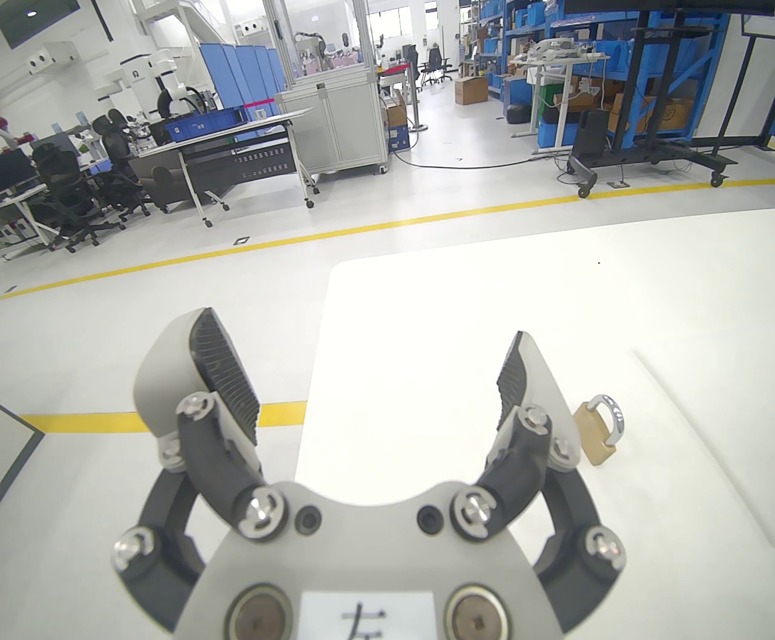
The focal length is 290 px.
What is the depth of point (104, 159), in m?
3.33
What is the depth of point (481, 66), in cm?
503.0
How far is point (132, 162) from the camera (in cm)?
306.7
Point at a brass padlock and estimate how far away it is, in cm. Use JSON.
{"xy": [598, 443], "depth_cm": 23.9}
